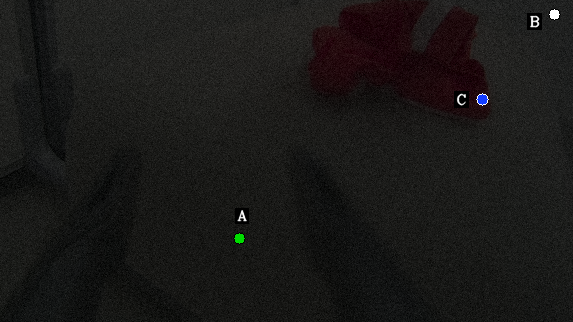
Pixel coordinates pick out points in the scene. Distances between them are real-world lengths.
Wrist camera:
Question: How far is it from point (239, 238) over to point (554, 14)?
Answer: 129.5cm

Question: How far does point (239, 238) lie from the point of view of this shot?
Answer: 37.3cm

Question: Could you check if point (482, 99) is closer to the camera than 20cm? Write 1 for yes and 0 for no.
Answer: 0

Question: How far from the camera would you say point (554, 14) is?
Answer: 122.5cm

